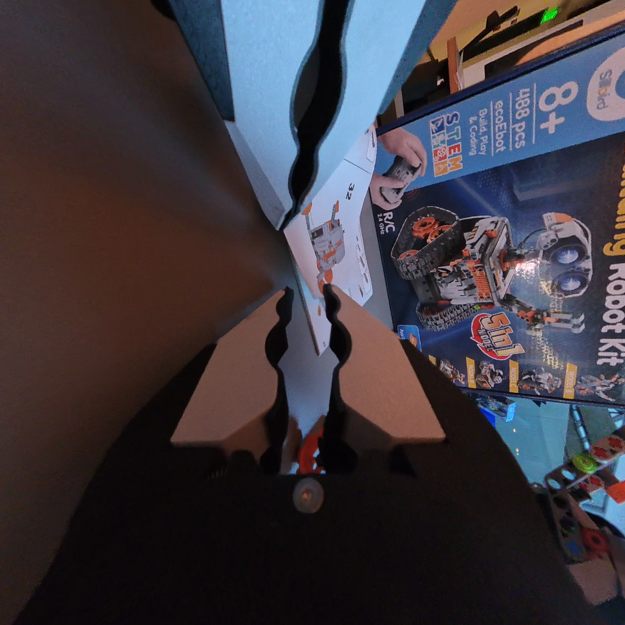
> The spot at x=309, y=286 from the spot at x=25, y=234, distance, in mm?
about 134 mm
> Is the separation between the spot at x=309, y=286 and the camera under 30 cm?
yes
